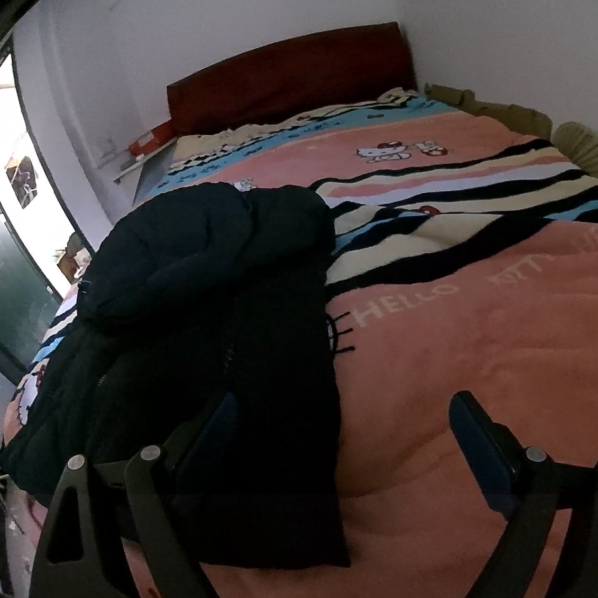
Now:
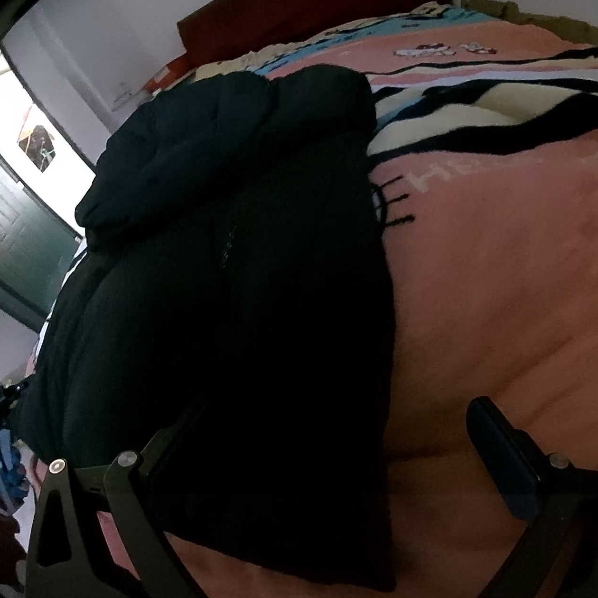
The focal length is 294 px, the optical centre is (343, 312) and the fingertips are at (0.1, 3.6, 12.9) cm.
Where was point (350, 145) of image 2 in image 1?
[313, 267]
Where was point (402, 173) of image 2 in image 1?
[349, 309]
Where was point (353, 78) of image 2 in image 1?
[319, 208]
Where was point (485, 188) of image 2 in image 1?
[405, 322]
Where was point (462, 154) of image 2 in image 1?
[394, 288]
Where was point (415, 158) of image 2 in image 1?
[360, 293]
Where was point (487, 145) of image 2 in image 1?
[418, 271]
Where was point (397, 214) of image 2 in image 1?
[344, 344]
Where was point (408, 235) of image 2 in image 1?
[350, 359]
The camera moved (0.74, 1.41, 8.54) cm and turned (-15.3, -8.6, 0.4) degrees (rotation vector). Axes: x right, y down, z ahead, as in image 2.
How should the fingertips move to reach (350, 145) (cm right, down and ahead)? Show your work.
Match in image 1: (313, 267)
Lens distortion: too large to triangulate
Estimated depth ≈ 20.2 cm
Right of the camera ≈ 0.5 cm
Down from the camera ≈ -13.0 cm
Offset = (right, down, depth) − fingertips = (0.5, -13.0, 20.2) − (0.1, 3.6, 12.9) = (0.4, -16.6, 7.3) cm
Between the fingers? no
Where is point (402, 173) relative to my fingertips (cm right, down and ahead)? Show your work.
Match in image 1: (349, 309)
Lens distortion: too large to triangulate
Estimated depth ≈ 17.2 cm
Right of the camera ≈ 3.8 cm
Down from the camera ≈ -9.0 cm
Offset = (right, down, depth) − fingertips = (3.8, -9.0, 17.2) − (0.1, 3.6, 12.9) = (3.7, -12.6, 4.3) cm
Between the fingers? no
